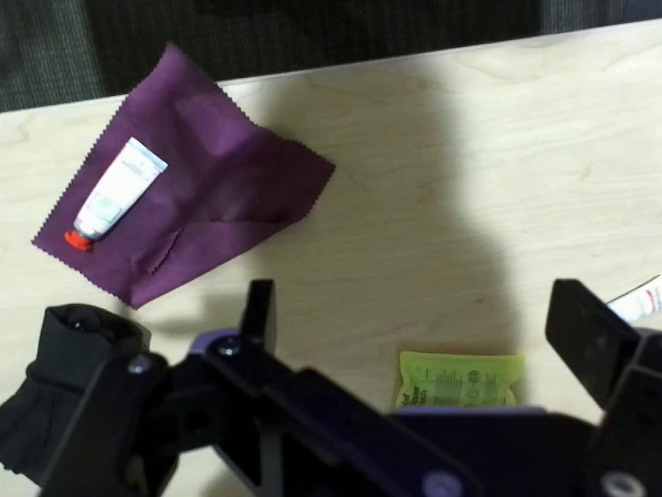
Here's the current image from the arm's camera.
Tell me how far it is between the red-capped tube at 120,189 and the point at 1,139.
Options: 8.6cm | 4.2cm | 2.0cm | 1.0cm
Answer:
8.6cm
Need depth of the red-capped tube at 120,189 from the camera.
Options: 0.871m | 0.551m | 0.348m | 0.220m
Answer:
0.348m
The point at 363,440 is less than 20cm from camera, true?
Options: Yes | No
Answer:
Yes
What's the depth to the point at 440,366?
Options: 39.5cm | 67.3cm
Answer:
39.5cm
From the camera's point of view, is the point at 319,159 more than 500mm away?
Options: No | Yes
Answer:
No
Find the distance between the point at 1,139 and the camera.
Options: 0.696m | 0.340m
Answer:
0.340m
